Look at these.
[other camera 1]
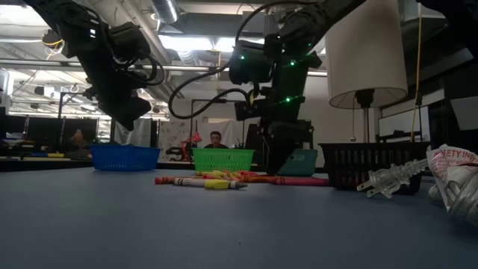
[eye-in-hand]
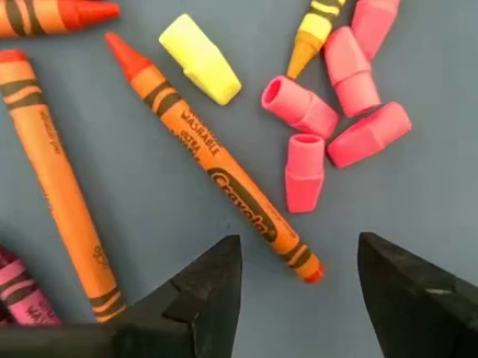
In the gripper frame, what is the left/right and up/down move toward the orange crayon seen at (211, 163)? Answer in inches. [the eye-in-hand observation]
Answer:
For a straight-on approach to the orange crayon seen at (211, 163), shift the end effector 1.0 in to the left and 1.1 in up.
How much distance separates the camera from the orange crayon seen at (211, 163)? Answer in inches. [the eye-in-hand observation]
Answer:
The scene depth at the orange crayon seen at (211, 163) is 4.0 in.
